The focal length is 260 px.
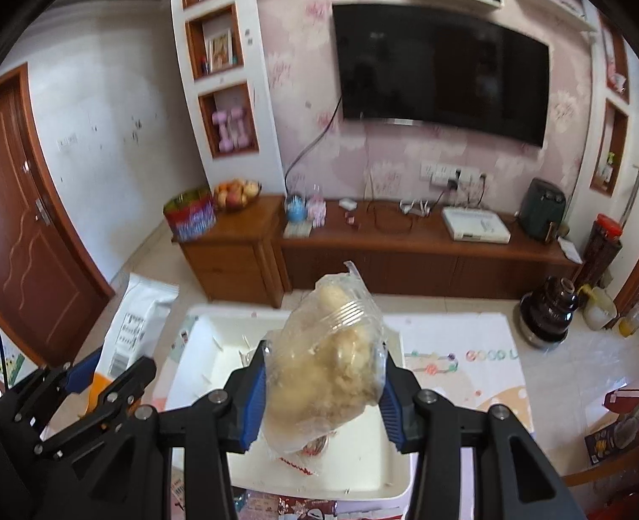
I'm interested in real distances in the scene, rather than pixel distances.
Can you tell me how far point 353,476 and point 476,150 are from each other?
141.4 cm

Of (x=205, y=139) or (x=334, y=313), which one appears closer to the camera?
(x=334, y=313)

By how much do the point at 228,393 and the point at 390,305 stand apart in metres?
1.28

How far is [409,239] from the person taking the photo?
1.10 metres

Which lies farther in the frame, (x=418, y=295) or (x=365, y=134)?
(x=418, y=295)

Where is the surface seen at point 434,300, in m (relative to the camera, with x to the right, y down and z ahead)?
(0.613, 0.209, 1.264)

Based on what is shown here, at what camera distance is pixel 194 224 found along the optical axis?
104.7 centimetres

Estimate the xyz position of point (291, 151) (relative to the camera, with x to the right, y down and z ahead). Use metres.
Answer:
(-0.147, -0.583, 1.294)

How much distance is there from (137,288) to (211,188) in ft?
4.57

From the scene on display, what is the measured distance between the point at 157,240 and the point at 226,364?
222.3 centimetres

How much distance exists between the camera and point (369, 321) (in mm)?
100

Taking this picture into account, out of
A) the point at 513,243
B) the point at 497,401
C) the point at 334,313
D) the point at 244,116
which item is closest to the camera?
the point at 334,313

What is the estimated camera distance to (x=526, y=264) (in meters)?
0.97

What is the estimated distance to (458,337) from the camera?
0.39m

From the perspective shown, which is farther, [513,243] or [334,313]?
[513,243]

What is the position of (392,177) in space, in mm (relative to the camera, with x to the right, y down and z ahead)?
(386, -443, 1290)

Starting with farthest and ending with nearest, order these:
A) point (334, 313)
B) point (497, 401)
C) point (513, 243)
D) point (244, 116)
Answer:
point (244, 116) → point (513, 243) → point (497, 401) → point (334, 313)

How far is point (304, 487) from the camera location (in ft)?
0.78

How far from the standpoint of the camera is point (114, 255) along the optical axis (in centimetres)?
163.4

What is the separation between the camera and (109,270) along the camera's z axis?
158.6cm

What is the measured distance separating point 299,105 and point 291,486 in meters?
1.38

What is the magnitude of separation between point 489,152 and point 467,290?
0.75 meters

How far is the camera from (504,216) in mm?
1196
